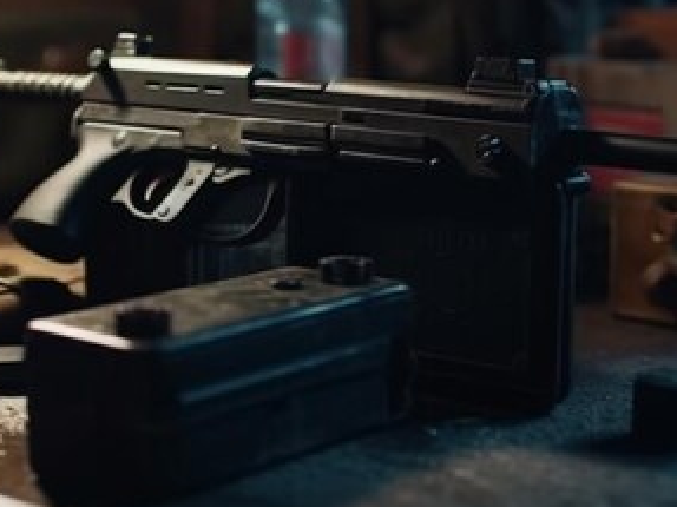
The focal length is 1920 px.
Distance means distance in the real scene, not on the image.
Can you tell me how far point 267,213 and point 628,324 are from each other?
0.39 m

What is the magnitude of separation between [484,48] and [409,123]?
32.5 inches

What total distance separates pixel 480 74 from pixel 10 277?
1.49 ft

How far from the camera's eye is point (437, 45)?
2.18m

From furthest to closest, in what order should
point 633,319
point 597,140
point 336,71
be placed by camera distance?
point 336,71 > point 633,319 > point 597,140

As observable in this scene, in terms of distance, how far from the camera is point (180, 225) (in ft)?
4.73

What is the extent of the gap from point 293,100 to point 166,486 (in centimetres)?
39

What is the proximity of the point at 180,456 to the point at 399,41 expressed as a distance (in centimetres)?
120

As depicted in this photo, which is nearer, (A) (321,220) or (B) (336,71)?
(A) (321,220)

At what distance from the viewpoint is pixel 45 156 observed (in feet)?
6.93

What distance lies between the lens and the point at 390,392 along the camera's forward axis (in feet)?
4.14

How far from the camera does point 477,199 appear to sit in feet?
4.39

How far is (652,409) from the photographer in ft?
4.03

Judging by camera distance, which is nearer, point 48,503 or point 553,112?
point 48,503

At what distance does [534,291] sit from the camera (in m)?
1.32

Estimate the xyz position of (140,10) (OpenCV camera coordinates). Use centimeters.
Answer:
(-23, -28, 223)

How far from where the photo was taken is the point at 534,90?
1.28 m

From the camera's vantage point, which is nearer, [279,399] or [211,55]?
[279,399]

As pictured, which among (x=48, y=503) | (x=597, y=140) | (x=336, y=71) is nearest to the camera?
(x=48, y=503)

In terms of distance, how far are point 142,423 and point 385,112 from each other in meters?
0.36

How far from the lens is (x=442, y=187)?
135 cm

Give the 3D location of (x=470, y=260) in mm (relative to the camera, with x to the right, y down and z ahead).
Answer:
(93, 5, 1350)

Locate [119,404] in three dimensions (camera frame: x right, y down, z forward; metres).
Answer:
(-0.12, 0.09, 1.08)
